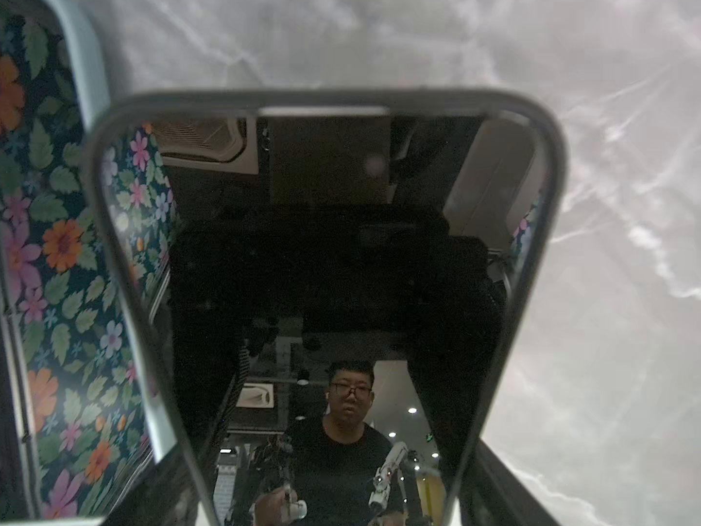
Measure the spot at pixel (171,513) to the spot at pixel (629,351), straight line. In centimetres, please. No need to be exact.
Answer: They're about 15 centimetres apart.
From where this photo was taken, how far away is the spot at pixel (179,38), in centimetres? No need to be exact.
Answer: 8 centimetres, roughly.
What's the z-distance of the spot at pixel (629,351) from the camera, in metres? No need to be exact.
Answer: Depth: 0.12 metres.
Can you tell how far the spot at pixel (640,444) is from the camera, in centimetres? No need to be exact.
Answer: 13 centimetres or so.
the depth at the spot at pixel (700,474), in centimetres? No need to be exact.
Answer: Approximately 14 centimetres.
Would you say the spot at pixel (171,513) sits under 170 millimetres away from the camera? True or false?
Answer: True
